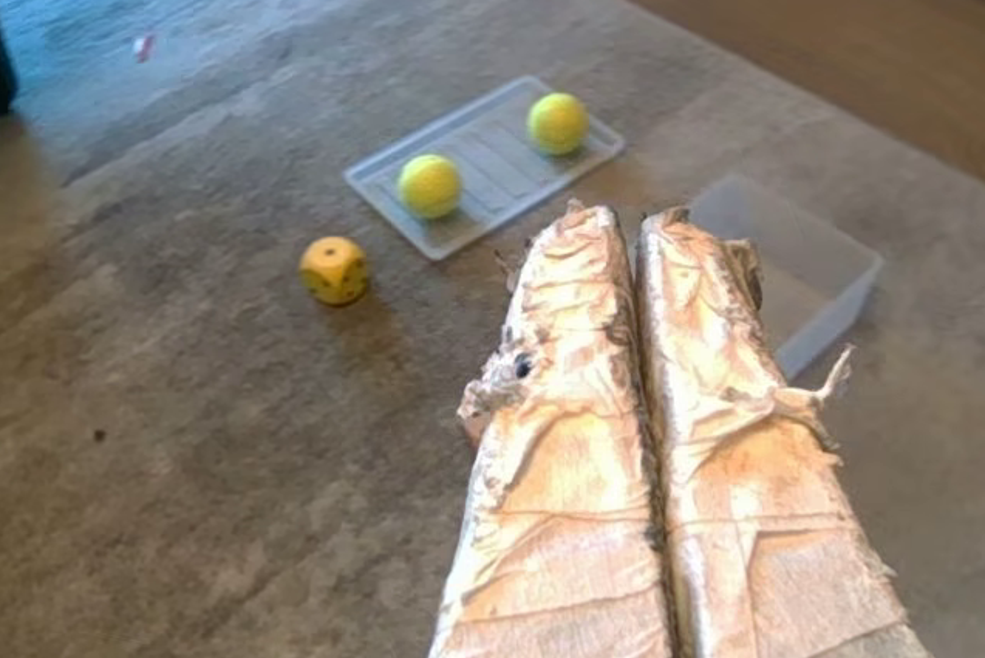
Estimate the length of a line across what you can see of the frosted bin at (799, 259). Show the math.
Actual size ≈ 16.9 cm
Endpoints: (754, 183), (843, 333)
Apparent size = √((843 - 754)² + (333 - 183)²) = 174 px
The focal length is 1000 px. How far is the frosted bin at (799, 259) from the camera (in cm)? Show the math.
Distance from the camera = focal length × actual size / apparent size = 1000 × 16.9 / 174 = 97.1 cm
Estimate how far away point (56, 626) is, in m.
0.788
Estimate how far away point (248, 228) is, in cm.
108.3
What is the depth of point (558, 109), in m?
1.087
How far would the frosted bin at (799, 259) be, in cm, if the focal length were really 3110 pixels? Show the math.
Distance from the camera = focal length × actual size / apparent size = 3110 × 16.9 / 174 = 302.1 cm
